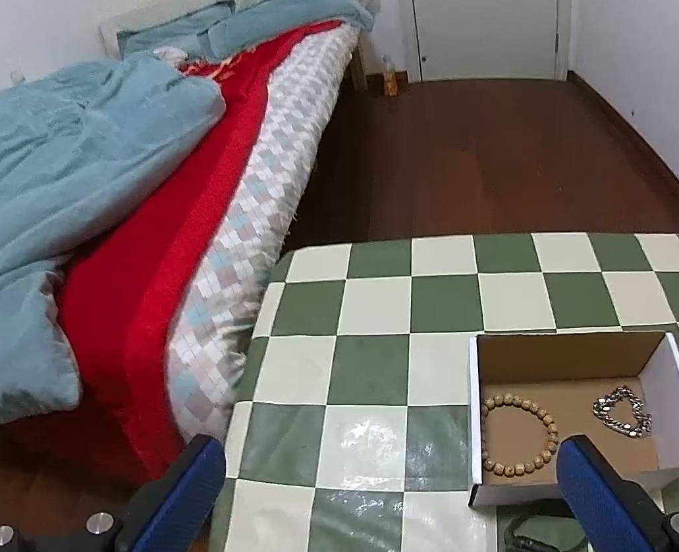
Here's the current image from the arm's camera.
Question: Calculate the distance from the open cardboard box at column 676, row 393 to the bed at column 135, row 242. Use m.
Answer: about 0.661 meters

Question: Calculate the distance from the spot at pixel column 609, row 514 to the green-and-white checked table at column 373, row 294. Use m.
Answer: about 0.384 meters

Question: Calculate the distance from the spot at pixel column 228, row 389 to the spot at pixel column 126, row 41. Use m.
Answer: about 2.412 meters

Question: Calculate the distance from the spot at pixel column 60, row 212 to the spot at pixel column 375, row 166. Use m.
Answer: about 1.172 meters

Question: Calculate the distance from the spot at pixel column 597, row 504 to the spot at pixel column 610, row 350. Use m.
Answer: about 0.271 meters

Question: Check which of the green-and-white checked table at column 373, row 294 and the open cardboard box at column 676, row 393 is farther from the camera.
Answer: the green-and-white checked table

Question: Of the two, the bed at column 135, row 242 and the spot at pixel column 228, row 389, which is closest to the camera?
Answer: the spot at pixel column 228, row 389

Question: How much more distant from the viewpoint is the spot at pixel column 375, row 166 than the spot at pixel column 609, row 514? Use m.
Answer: about 1.429 meters

